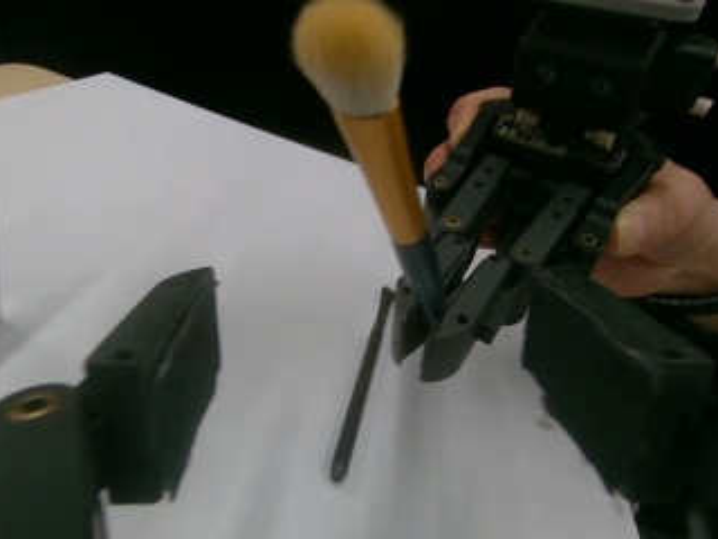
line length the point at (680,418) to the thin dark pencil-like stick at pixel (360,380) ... 19.7 centimeters
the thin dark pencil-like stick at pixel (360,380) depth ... 25.5 centimeters
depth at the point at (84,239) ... 27.5 centimeters
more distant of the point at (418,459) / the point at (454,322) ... the point at (418,459)
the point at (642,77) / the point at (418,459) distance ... 17.7 centimeters
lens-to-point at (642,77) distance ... 15.7 centimeters
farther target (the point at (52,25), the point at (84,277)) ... the point at (52,25)
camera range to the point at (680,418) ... 6.6 centimeters
